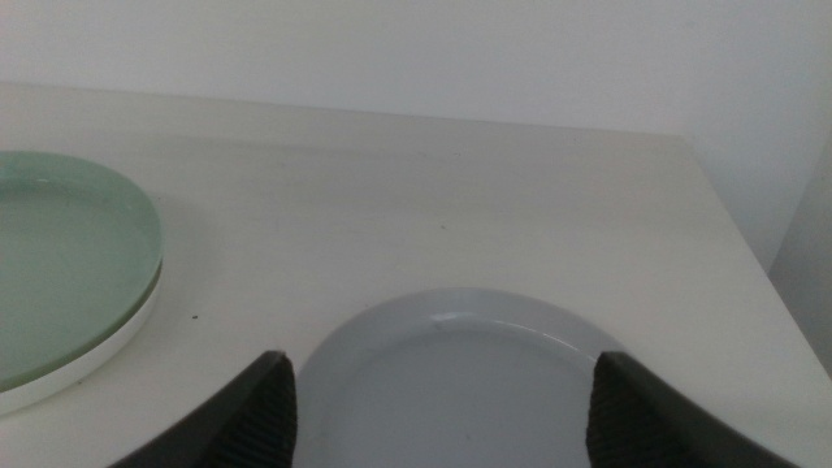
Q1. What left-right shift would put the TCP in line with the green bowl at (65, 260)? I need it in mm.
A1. Left 236 mm.

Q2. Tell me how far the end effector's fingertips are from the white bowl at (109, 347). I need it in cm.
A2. Approximately 25.7 cm.

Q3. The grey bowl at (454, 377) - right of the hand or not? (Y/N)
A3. Y.

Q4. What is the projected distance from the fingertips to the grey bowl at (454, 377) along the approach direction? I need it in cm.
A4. Approximately 16.5 cm.

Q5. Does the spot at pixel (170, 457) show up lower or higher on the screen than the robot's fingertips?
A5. Lower.

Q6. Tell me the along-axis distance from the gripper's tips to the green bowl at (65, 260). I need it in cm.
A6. Approximately 25.4 cm.

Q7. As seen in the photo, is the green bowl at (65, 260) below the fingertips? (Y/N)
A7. N.

